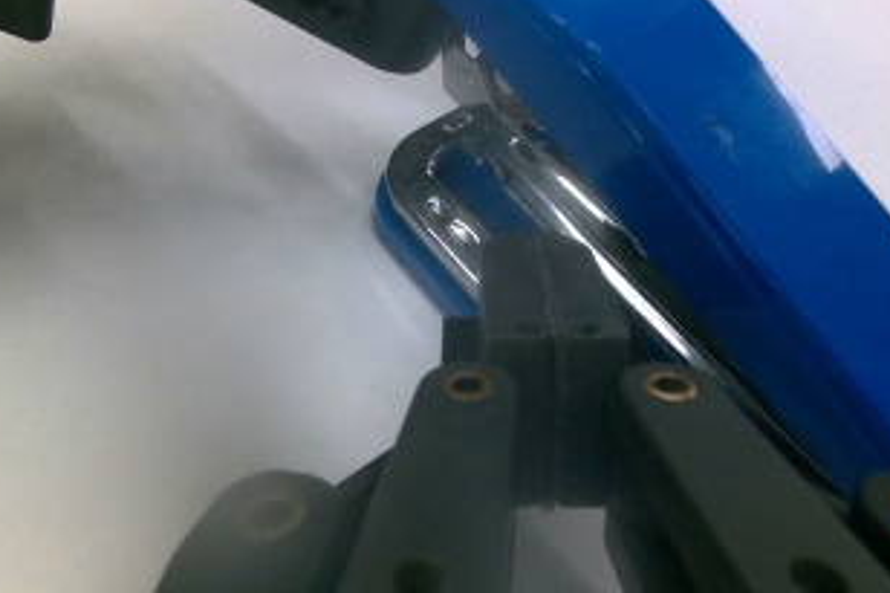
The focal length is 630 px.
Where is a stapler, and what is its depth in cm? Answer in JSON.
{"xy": [628, 140], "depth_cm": 8.4}
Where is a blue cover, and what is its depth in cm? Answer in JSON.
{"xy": [879, 368], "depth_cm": 7.4}
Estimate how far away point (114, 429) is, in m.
0.115
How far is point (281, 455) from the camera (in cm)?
11.1
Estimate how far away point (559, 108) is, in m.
0.092
